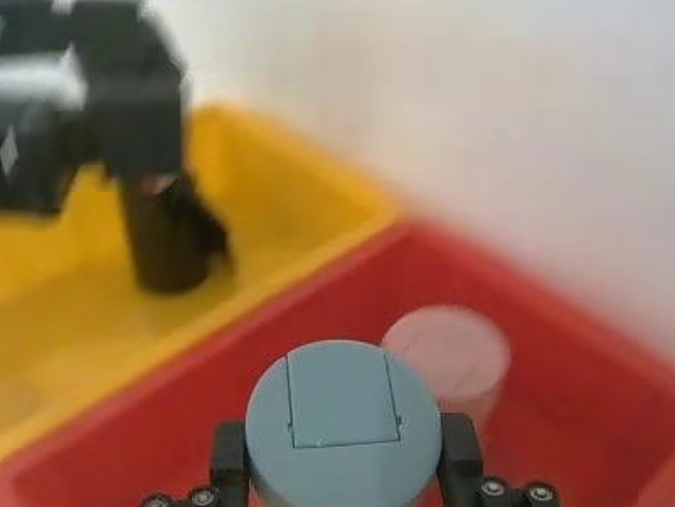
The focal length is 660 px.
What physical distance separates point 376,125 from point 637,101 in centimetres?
15.4

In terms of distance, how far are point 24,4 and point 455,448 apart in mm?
153

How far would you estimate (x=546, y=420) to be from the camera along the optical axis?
0.334 meters

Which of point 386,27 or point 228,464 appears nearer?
point 228,464

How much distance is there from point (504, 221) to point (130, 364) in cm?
20.3

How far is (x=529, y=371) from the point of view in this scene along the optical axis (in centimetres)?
33.2

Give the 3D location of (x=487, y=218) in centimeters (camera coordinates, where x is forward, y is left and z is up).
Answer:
(36.3, -8.1, 1.9)

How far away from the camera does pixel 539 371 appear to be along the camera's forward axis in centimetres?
32.7

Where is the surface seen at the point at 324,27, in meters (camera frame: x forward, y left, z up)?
(0.388, 0.008, 0.129)

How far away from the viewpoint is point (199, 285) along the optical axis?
16.27 inches

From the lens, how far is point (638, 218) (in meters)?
0.299

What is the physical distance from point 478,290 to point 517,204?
0.163 ft

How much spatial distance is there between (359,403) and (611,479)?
207mm

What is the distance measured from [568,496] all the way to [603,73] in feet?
0.621

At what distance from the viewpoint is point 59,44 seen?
17.5 cm

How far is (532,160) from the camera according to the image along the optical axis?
32.5 cm

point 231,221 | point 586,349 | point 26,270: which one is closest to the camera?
point 586,349

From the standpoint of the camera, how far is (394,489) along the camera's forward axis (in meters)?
0.150

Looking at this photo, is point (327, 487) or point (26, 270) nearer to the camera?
point (327, 487)

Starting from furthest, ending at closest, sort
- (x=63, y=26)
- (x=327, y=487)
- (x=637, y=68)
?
(x=637, y=68) → (x=63, y=26) → (x=327, y=487)

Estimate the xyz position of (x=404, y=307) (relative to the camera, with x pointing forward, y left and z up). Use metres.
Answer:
(0.373, -0.038, -0.031)

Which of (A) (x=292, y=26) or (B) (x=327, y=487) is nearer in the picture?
(B) (x=327, y=487)

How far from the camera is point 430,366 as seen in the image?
0.867 feet
